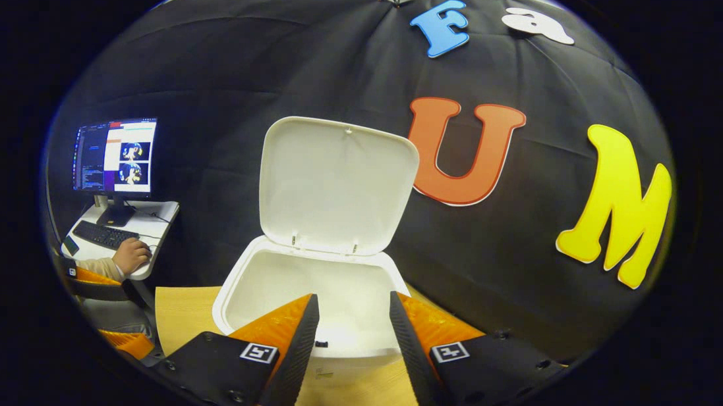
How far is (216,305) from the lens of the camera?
0.462 feet

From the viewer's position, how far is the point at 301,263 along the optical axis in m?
0.28

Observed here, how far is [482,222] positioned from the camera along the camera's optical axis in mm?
395

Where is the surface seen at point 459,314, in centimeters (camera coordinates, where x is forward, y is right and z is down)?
(43.0, 25.3, 32.5)

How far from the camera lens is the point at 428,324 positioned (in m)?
0.09

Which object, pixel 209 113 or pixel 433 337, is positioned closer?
pixel 433 337

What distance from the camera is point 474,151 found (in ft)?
1.37

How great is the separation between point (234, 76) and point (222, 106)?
0.16 meters

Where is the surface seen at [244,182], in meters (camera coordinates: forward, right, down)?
(0.832, -0.520, -0.103)

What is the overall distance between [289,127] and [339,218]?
147mm

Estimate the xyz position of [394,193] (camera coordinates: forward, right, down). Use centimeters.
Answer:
(27.4, 4.4, -1.4)

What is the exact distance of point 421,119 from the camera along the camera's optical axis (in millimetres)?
542

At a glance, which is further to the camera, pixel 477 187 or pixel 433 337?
pixel 477 187

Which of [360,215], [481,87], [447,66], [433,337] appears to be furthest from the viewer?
[447,66]

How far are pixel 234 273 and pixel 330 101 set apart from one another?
698mm

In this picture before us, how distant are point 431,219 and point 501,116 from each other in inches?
12.65

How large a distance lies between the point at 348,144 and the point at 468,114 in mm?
373

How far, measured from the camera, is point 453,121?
18.19 inches

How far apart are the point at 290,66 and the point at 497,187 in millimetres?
822

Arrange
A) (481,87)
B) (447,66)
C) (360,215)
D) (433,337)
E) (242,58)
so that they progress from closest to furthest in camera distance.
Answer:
(433,337) → (360,215) → (481,87) → (447,66) → (242,58)

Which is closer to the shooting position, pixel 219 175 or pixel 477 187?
pixel 477 187

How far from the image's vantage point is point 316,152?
23.8 centimetres

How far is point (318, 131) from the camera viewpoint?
0.746 feet
